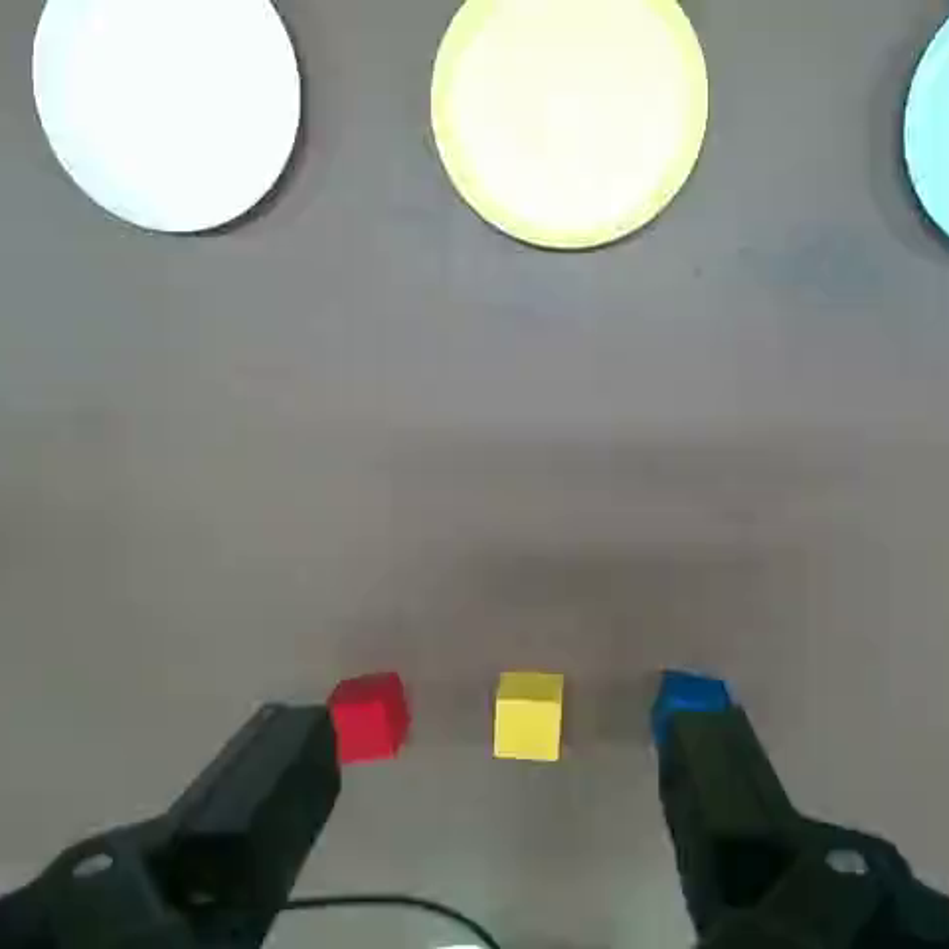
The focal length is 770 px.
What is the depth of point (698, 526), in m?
0.583
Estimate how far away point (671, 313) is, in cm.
54.9
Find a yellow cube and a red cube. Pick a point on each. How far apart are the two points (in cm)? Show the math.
Yellow cube: at (528, 714), depth ≈ 56.8 cm
Red cube: at (366, 714), depth ≈ 57.2 cm
Gap across the image ≈ 12.2 cm
Depth gap = 57.2 − 56.8 = 0.4 cm
Straight-line distance = √(gap across the image² + depth gap²) = √(12.2² + 0.4²) = 12.2 cm
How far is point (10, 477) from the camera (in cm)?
59.7
